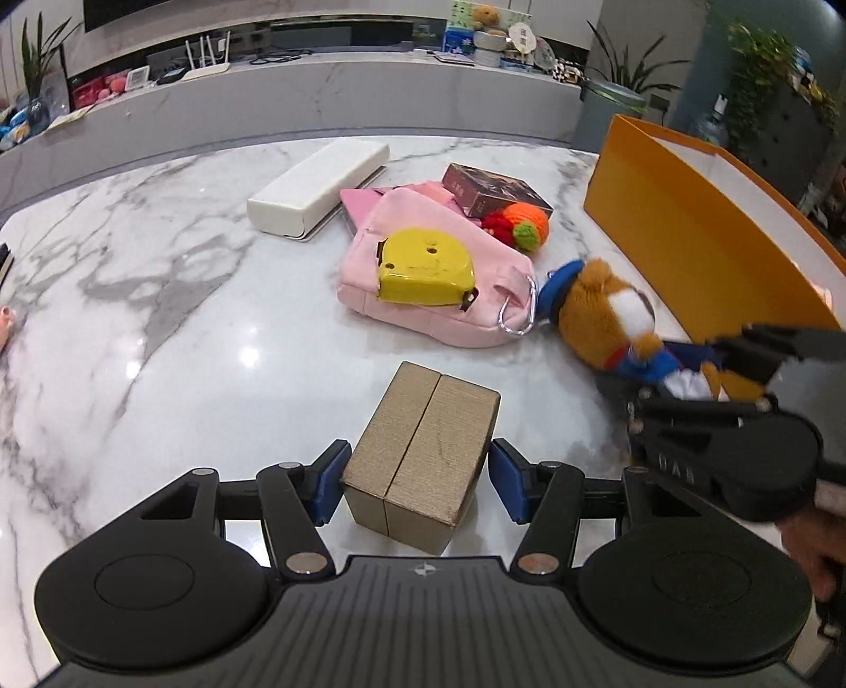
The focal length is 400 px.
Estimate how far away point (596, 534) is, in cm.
17.1
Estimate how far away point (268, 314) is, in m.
0.24
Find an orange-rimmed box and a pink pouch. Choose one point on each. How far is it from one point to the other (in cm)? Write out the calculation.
Orange-rimmed box: at (729, 256), depth ≈ 22.0 cm
Pink pouch: at (500, 316), depth ≈ 22.0 cm
Gap across the image ≈ 18.4 cm
Depth gap = 22.0 − 22.0 = 0.0 cm
Distance = √(gap across the image² + depth gap²) = √(18.4² + 0.0²) = 18.4 cm
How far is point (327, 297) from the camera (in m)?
0.25
